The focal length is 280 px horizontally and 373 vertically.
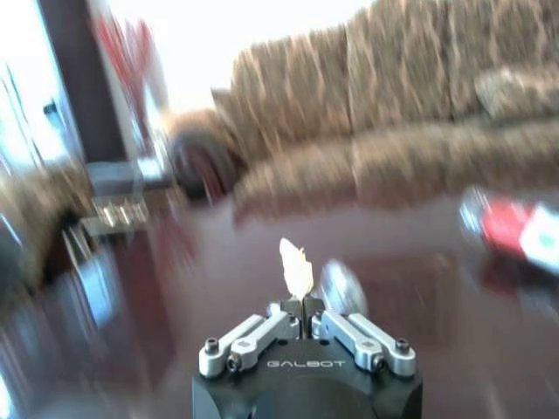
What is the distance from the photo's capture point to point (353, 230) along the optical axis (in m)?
0.55

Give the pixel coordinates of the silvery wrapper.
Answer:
(341, 289)

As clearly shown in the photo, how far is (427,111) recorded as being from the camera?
154.6cm

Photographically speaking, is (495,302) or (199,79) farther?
(199,79)

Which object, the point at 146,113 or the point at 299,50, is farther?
the point at 146,113

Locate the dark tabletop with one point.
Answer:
(175,350)

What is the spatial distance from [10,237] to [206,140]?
28.51 inches

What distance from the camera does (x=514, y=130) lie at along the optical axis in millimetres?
1103

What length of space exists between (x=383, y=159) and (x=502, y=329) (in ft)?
2.93

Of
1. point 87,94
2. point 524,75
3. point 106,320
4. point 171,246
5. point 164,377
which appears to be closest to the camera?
point 164,377

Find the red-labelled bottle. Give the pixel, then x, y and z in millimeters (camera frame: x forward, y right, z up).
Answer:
(514,229), at (379, 314, -16)

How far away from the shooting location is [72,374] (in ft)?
1.17

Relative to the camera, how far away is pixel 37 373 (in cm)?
37.3

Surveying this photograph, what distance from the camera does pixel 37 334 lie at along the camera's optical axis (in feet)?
1.47

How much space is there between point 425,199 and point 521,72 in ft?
3.48

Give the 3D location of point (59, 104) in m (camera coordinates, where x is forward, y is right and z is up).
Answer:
(1.979, -1.558, 0.573)

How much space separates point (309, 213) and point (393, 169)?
22.91 inches

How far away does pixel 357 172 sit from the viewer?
1.16 m

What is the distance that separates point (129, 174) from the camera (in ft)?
5.27

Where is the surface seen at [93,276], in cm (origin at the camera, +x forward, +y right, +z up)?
(59.9, -39.9, -10.1)
